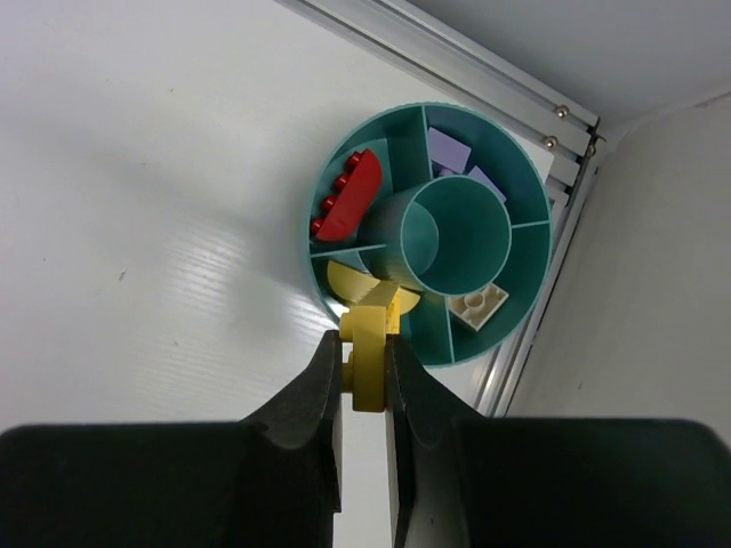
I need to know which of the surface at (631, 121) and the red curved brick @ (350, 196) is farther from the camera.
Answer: The surface at (631, 121).
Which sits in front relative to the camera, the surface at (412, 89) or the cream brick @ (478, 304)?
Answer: The cream brick @ (478, 304).
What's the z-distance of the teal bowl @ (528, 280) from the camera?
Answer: 278 millimetres.
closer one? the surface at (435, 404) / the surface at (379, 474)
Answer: The surface at (435, 404).
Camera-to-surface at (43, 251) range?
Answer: 283 millimetres.
